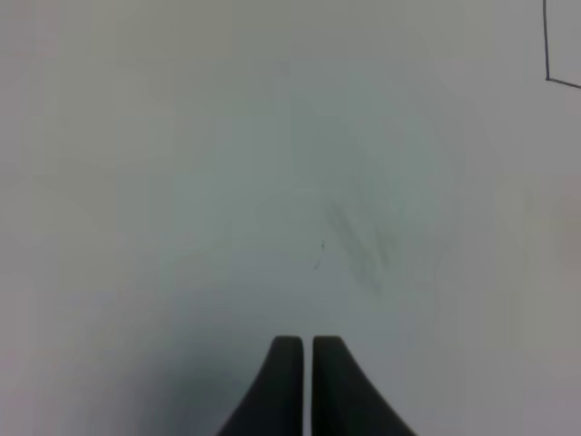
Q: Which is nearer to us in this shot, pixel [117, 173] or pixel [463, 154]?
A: pixel [117, 173]
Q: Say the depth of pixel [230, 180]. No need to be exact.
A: approximately 32 cm
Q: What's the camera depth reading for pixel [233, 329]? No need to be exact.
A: approximately 29 cm
